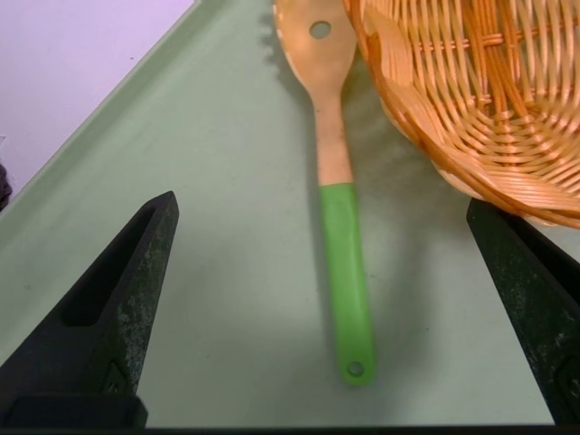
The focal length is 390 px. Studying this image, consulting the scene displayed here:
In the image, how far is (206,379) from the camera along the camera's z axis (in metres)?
0.165

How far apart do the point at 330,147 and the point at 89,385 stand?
117 millimetres

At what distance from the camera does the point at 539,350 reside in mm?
87

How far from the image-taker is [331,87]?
16.0cm

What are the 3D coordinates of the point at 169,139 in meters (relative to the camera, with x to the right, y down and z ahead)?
(-0.057, -0.037, 0.186)

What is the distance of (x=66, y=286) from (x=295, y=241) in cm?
11.3

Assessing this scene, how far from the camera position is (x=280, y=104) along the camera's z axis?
6.97 inches

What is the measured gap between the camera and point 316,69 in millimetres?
164

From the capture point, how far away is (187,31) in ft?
0.617

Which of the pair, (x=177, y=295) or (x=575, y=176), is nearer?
(x=575, y=176)

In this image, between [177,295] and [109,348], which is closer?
[109,348]

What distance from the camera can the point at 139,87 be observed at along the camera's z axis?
188mm

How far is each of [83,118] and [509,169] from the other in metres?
0.197

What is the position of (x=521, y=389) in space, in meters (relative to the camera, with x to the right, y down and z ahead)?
(0.085, 0.063, 0.141)

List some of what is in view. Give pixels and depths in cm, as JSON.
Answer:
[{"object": "green handle", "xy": [347, 277], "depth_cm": 14.8}]

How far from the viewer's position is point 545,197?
10.5 centimetres

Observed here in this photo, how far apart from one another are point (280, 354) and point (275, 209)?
6.1 cm

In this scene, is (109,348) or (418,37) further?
(418,37)
